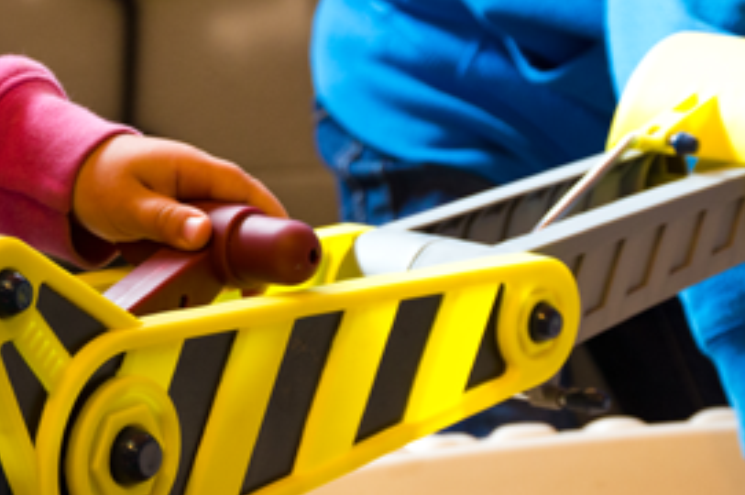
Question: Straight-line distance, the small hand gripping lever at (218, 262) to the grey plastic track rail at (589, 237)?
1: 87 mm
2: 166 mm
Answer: 2

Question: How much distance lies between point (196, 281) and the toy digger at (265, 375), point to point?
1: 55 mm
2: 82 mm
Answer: 1

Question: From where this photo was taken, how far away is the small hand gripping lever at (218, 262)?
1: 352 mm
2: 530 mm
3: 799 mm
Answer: 3

